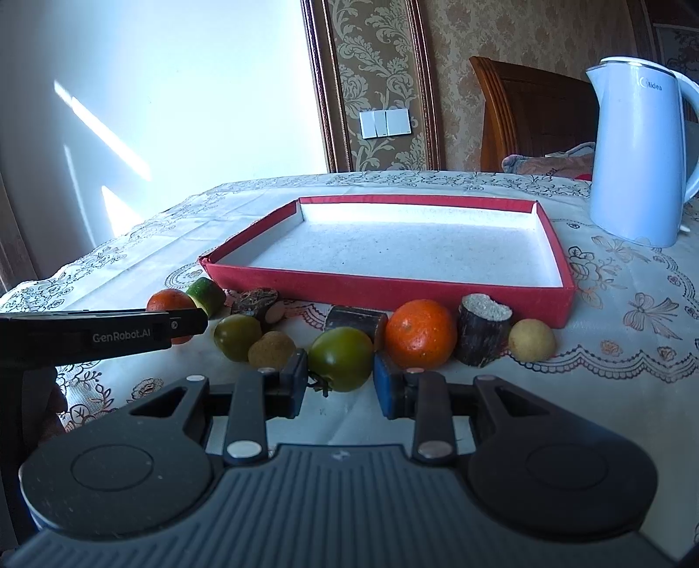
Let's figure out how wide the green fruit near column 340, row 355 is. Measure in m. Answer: 0.028 meters
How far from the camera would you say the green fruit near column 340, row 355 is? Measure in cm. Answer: Roughly 13.5 centimeters.
